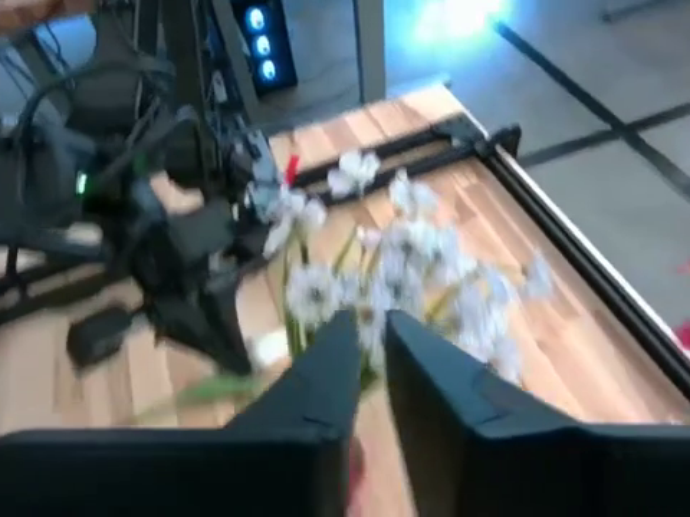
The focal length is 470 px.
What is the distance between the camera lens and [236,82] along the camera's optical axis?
1.620 meters

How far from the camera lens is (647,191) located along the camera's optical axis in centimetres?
171.4

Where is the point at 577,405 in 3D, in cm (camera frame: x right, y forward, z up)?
(23.3, 47.1, -14.8)

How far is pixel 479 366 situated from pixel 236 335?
1.054 ft

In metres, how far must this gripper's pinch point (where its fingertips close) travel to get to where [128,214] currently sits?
0.305

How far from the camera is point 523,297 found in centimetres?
54.6

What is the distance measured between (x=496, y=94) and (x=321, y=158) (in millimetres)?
1704

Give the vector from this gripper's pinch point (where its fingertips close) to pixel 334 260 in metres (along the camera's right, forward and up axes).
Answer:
(-0.023, 0.494, 0.015)

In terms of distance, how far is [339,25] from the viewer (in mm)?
2603

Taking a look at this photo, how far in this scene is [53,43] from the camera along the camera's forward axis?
1.375 meters

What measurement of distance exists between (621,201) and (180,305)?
69.96 inches

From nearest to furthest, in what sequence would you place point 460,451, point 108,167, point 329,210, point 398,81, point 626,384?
point 460,451 < point 108,167 < point 626,384 < point 329,210 < point 398,81

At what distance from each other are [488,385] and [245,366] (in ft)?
1.081

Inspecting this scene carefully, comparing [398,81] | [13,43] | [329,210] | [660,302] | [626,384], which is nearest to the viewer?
[626,384]

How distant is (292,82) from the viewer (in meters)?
2.238

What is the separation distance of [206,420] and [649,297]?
4.836 feet

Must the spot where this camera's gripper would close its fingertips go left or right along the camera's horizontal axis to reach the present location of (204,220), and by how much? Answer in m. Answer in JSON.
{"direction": "left", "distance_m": 0.111}

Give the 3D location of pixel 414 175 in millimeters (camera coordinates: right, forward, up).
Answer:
(100, 675, 120)

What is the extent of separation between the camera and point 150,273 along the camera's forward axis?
1.150ft

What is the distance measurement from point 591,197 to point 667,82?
32.38 inches

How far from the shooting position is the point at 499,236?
0.602m

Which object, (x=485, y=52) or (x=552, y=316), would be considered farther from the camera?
(x=485, y=52)

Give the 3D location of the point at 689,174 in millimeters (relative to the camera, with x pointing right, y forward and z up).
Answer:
(1284, 1742, 315)

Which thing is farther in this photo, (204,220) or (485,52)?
(485,52)

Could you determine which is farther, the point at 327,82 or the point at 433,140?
the point at 327,82

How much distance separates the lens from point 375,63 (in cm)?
186.6

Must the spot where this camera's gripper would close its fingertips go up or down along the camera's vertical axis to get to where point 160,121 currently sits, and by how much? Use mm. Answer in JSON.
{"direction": "up", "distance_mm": 127}
